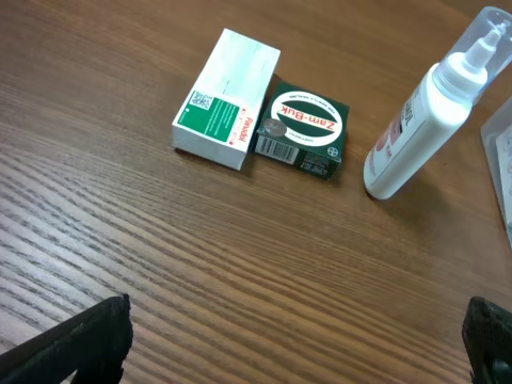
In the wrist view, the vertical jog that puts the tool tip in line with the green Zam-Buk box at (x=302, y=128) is 0.2 centimeters up.
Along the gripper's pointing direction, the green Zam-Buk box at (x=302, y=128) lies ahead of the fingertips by 18.1 centimeters.
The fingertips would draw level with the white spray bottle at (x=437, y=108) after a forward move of 13.0 centimeters.
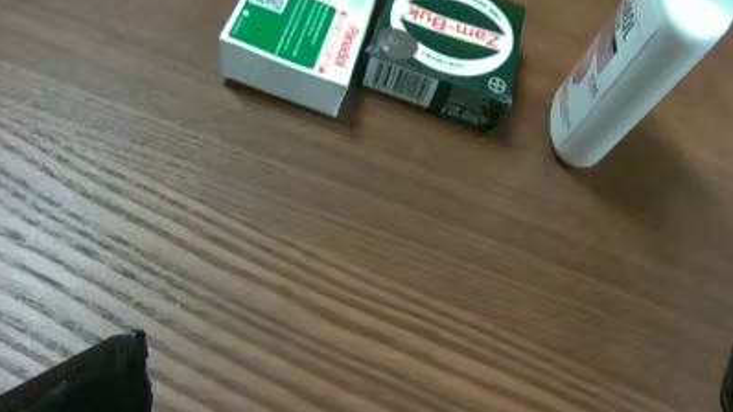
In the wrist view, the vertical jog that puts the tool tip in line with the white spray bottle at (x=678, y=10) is 2.8 centimeters up.
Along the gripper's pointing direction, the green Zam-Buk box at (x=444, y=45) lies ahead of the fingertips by 18.1 centimeters.
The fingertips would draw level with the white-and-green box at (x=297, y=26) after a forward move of 16.3 centimeters.
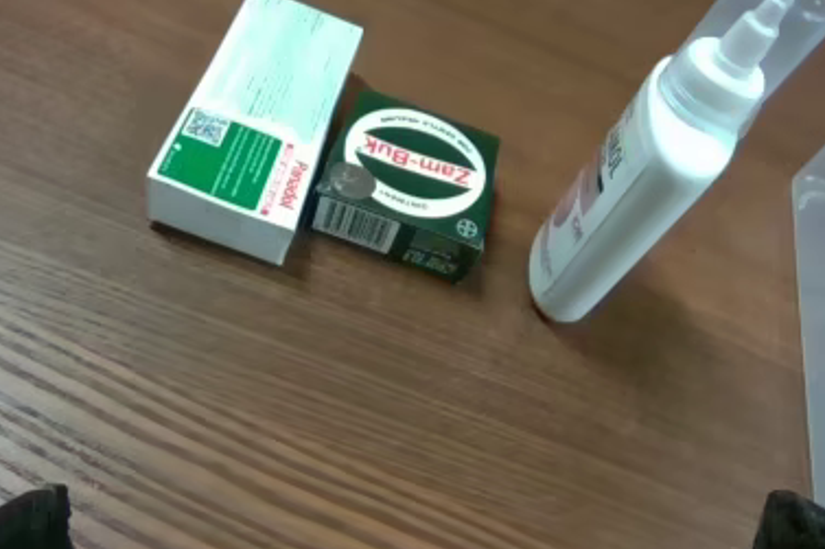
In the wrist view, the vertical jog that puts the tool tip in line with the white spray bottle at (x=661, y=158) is 1.1 centimeters up.
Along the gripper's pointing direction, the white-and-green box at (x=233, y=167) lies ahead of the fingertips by 16.3 centimeters.
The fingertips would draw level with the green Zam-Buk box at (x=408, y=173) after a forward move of 18.7 centimeters.
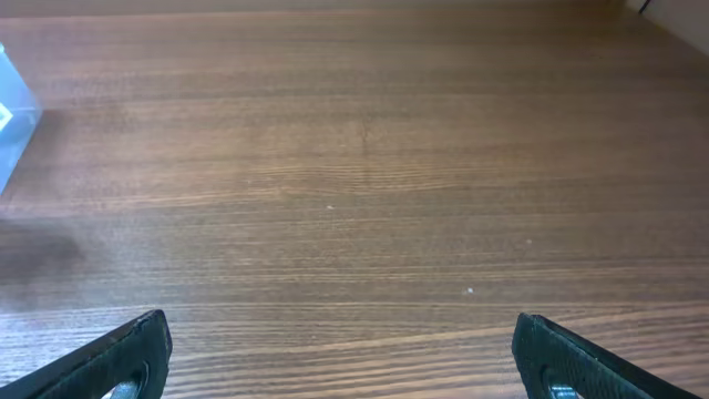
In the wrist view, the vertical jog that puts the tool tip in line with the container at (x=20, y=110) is 0.7 centimeters up.
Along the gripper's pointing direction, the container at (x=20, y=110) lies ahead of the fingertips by 26.7 centimeters.
